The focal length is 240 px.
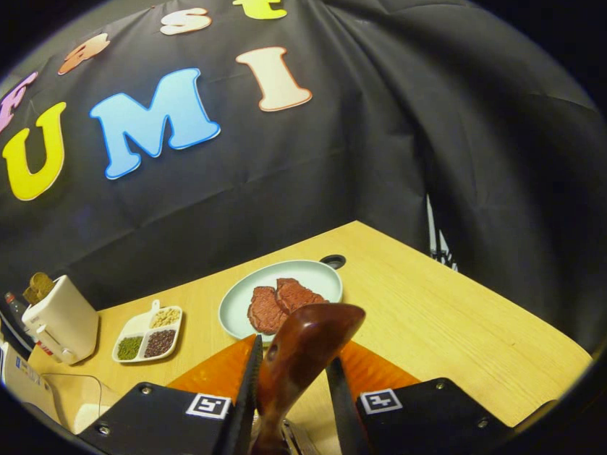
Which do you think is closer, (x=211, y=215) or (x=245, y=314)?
(x=245, y=314)

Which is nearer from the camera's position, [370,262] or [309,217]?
[370,262]

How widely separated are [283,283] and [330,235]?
0.215 m

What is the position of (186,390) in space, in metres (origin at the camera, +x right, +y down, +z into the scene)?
(-0.049, 0.079, 0.067)

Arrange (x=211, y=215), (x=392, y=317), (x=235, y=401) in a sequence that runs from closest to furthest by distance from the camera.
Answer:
(x=235, y=401) → (x=392, y=317) → (x=211, y=215)

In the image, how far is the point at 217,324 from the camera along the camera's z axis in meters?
0.330

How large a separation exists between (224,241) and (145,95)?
0.536 m

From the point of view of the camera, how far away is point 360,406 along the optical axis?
6.0 centimetres

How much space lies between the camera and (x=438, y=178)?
0.561 m

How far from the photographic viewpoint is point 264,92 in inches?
21.21

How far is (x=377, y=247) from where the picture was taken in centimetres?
43.3

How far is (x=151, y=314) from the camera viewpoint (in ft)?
1.194

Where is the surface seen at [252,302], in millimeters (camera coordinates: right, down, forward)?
(-80, 133, 346)

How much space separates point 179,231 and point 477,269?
2.688ft

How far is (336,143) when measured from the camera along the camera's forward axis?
0.603 meters

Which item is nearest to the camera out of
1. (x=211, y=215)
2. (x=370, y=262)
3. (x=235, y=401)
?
(x=235, y=401)

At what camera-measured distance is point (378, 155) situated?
606 mm

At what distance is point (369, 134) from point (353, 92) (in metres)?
0.162

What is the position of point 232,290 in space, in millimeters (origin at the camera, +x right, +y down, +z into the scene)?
(-122, 123, 378)

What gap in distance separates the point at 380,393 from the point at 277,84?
28.35 inches

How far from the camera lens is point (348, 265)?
1.323 feet

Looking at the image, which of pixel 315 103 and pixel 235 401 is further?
pixel 315 103

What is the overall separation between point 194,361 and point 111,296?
18.22 inches
